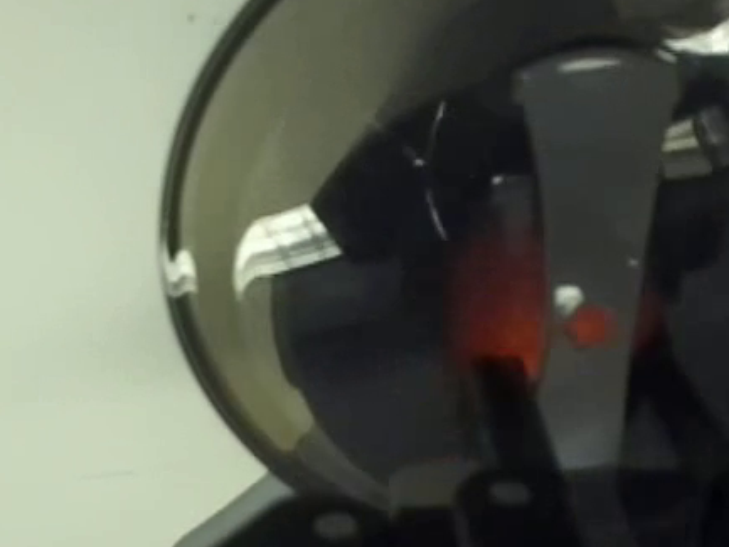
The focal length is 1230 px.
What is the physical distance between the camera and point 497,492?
12.7 centimetres

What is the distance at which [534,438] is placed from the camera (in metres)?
0.14

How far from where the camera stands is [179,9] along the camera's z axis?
0.992ft

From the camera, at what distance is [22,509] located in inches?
16.27

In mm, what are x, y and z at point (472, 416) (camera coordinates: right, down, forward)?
(14, 18, 157)

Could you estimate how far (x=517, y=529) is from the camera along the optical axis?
0.12 m

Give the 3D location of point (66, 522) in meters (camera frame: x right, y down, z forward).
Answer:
(-0.100, 0.084, 0.413)

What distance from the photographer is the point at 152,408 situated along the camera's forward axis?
14.87 inches

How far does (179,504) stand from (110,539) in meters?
0.03

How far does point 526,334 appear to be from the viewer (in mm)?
169

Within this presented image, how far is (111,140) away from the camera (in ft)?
1.07

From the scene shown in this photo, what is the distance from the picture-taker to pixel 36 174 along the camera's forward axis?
337mm

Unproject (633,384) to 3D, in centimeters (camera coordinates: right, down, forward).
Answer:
(3.5, 1.5, 16.2)

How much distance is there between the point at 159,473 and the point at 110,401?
3.1cm
